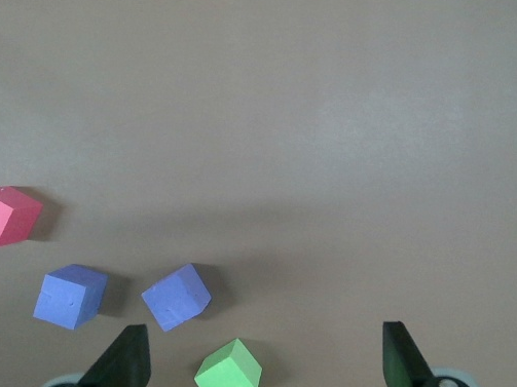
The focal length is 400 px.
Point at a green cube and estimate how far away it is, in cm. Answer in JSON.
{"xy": [227, 377], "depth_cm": 51.4}
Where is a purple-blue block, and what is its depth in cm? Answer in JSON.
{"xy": [72, 289], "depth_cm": 52.1}
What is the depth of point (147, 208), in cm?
57.2
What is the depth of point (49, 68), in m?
0.572
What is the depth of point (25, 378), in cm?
59.6
